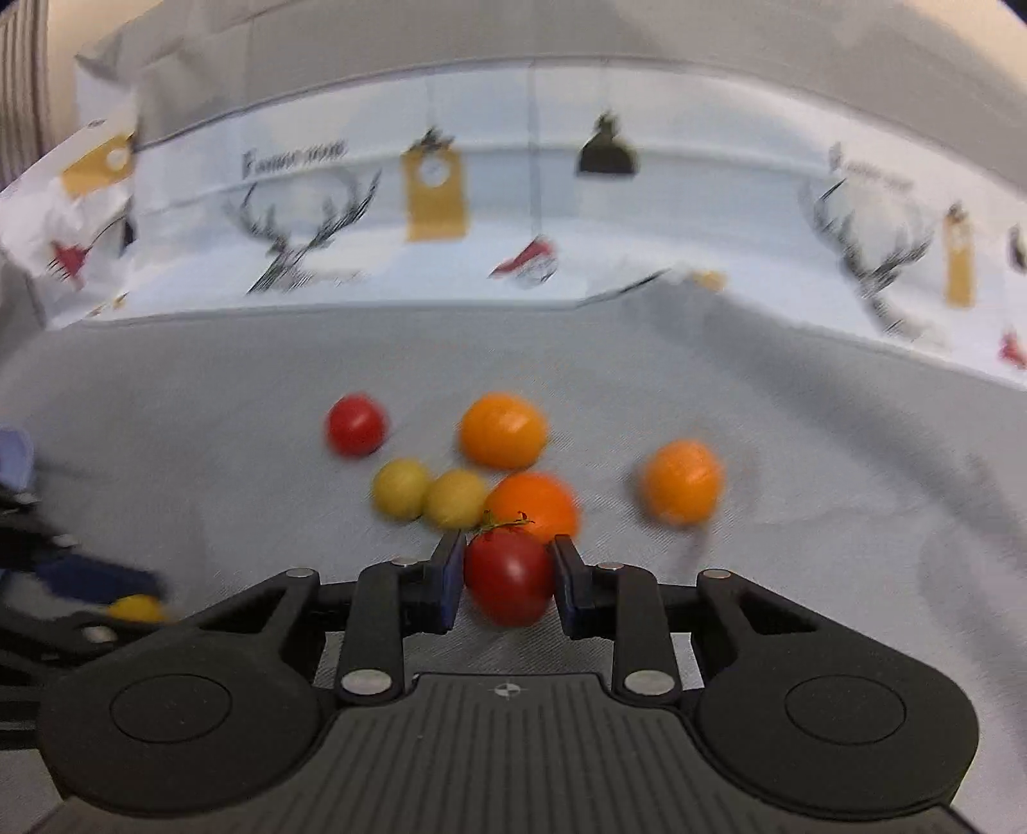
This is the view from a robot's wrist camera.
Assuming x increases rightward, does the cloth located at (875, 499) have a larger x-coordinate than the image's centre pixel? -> yes
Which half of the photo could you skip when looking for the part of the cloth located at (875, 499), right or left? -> left
